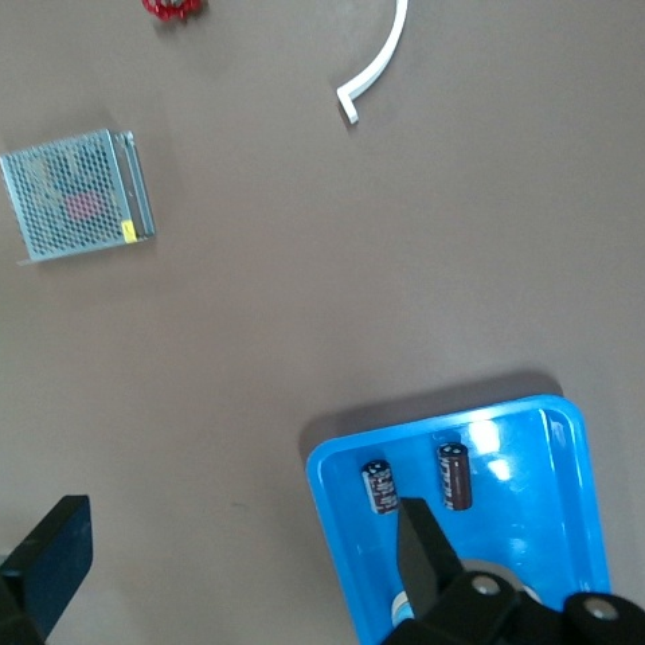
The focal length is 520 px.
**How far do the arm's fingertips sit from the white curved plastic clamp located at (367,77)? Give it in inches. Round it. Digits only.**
15

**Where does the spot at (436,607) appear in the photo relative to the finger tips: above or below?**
below

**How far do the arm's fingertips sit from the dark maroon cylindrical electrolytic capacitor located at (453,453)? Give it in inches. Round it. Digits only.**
15

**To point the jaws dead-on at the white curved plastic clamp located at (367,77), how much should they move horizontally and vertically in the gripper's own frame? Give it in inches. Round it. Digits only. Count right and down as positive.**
(3, -10)

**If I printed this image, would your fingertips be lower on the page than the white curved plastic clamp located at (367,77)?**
yes

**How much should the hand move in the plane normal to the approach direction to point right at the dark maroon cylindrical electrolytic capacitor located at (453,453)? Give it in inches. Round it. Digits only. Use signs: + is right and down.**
(7, 4)

